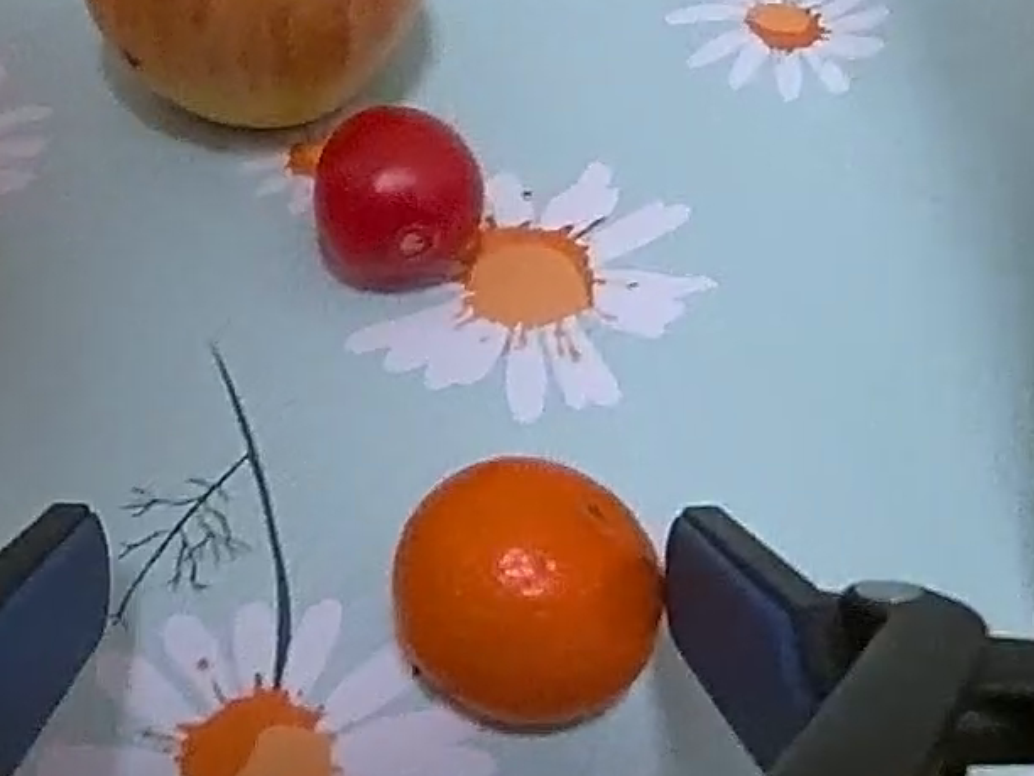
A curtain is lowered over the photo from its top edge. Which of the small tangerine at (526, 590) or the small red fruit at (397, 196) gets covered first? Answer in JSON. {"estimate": "the small red fruit"}
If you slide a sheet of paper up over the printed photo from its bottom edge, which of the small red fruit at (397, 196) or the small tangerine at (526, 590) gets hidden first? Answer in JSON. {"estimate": "the small tangerine"}
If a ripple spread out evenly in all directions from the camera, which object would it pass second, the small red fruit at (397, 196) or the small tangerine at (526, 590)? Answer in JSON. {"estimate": "the small red fruit"}
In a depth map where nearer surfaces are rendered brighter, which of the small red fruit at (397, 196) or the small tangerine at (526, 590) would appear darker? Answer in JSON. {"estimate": "the small red fruit"}
